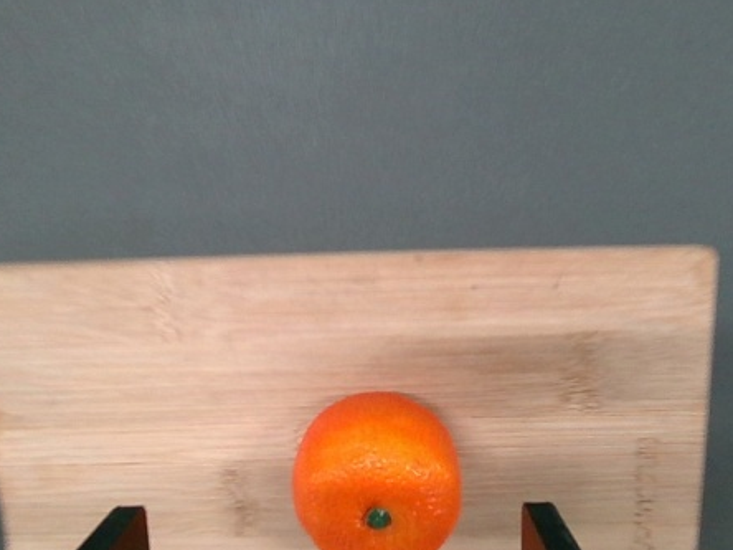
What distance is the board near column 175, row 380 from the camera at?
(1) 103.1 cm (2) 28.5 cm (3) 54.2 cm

(2) 28.5 cm

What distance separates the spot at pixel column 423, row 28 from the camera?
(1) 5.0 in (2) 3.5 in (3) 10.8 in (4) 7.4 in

(3) 10.8 in

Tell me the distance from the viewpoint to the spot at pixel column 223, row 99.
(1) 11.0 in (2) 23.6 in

(1) 11.0 in

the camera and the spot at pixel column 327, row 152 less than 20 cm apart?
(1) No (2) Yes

(1) No

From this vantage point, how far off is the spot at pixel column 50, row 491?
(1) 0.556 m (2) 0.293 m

(2) 0.293 m

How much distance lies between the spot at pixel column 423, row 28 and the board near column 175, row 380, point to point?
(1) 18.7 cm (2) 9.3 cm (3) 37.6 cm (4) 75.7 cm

(1) 18.7 cm

